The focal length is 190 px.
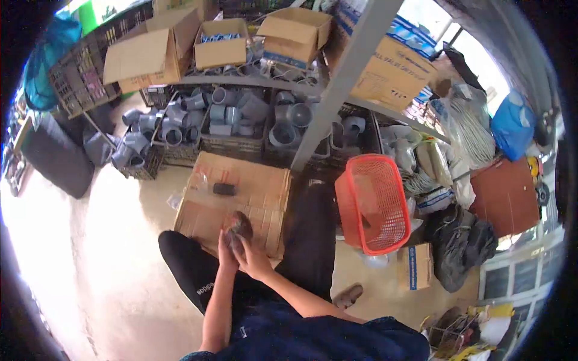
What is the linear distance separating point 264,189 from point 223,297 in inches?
21.87

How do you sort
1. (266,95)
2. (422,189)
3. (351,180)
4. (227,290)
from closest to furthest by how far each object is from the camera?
1. (227,290)
2. (351,180)
3. (266,95)
4. (422,189)

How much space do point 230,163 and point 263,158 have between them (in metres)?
0.168

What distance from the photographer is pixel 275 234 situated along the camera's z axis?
2.651ft

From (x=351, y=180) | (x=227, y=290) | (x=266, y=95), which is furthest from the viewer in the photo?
(x=266, y=95)

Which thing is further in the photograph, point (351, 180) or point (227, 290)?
point (351, 180)

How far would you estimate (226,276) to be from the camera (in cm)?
47.4

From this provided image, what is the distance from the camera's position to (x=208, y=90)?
3.103 ft

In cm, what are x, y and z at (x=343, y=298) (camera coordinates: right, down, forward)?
(35.7, 73.3, 95.6)

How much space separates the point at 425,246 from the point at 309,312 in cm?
106.6

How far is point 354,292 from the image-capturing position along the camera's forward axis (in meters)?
0.960

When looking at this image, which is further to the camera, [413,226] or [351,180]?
[413,226]

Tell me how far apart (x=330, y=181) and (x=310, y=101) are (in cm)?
47.7

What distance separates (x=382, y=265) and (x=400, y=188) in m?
0.589

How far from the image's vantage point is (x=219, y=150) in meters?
0.950

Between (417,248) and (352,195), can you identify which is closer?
(352,195)

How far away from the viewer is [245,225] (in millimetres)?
606

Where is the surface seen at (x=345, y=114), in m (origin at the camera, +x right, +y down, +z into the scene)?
(0.413, -0.473, 1.203)

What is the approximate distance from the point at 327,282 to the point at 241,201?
0.710m

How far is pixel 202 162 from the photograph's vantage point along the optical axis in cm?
84.4

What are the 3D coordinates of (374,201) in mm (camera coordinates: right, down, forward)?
(461, 103, 891)

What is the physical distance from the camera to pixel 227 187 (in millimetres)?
848

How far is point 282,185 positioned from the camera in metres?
0.887
